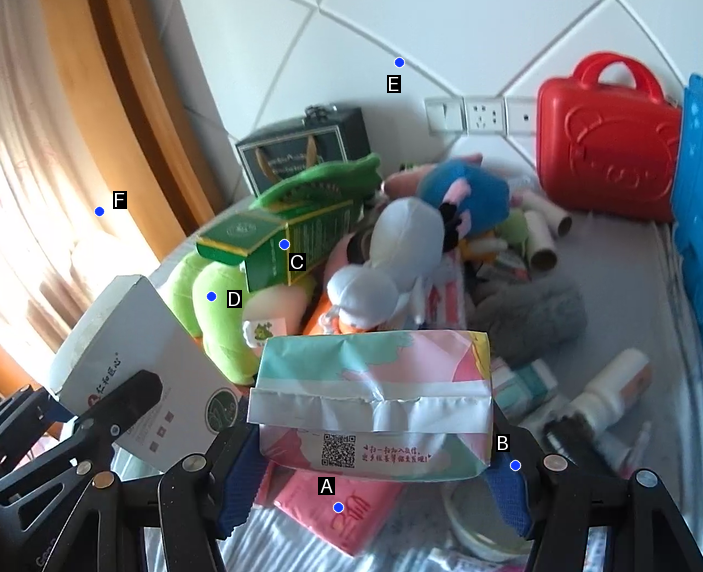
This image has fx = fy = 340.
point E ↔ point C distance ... 553 mm
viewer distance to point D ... 300 mm
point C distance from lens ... 265 mm
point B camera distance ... 68 mm
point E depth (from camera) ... 580 mm
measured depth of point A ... 229 mm
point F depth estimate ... 1262 mm
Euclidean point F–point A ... 1684 mm
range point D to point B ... 292 mm
